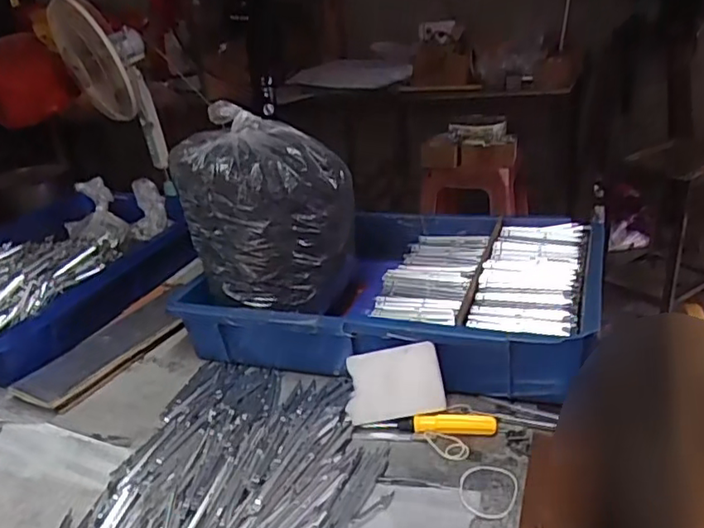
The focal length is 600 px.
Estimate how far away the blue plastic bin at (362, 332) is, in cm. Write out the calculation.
Endpoints: (177, 294), (602, 324)
Real size ~ 48.2 cm
Size in the image = sqrt((602 - 177)**2 + (324 - 294)**2) = 426 px
Depth = focal length * real size / size in the image = 600 * 48.2 / 426 = 67.9 cm
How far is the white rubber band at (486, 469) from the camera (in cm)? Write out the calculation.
Endpoints: (458, 492), (518, 492)
Real size ~ 4.6 cm
Size in the image = 518 - 458 = 60 px
Depth = focal length * real size / size in the image = 600 * 4.6 / 60 = 46.0 cm
